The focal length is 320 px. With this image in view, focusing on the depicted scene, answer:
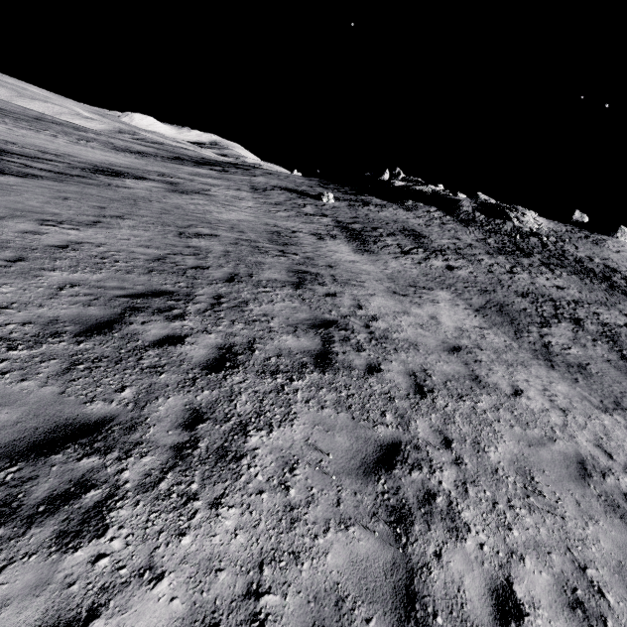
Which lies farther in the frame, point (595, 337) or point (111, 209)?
point (595, 337)

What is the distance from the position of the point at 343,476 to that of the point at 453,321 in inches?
371

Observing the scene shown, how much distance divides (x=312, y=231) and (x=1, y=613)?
64.7 feet

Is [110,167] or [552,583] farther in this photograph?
[110,167]

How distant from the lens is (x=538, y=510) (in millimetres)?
4644

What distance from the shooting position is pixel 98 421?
3.86m

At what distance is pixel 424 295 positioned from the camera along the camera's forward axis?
14.2m

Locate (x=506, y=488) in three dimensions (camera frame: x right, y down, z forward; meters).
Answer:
(2.96, 2.69, 4.85)

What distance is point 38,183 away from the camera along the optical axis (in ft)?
40.8

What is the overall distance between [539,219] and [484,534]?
55871 millimetres

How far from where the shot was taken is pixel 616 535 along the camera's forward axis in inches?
183

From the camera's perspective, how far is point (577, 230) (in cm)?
4646

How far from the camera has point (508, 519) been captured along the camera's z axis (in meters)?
4.35

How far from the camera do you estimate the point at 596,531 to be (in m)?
4.61

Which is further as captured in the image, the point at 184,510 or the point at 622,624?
the point at 622,624

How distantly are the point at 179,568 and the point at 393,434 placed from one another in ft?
11.4

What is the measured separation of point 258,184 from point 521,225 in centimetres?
3404

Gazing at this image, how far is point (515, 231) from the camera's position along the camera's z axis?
39879mm

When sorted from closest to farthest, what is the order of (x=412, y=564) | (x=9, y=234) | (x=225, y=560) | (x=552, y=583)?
(x=225, y=560), (x=412, y=564), (x=552, y=583), (x=9, y=234)

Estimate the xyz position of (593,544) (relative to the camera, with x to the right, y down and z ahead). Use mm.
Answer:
(3891, 3200, 4383)

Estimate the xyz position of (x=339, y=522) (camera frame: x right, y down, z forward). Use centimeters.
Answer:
(30, 239, 362)

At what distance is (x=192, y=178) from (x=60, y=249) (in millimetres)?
23601

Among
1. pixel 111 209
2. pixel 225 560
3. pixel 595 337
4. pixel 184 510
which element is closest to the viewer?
pixel 225 560
